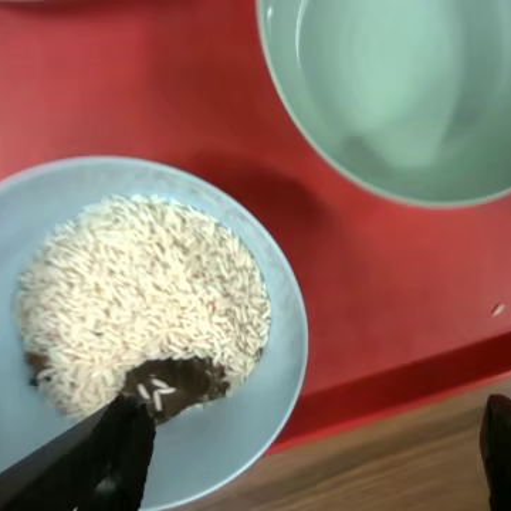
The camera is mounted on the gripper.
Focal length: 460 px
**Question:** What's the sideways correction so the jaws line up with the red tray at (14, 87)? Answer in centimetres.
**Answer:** left by 11.0

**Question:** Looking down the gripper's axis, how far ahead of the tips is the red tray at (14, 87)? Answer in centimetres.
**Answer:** 10.5

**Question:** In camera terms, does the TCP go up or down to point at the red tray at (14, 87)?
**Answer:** up

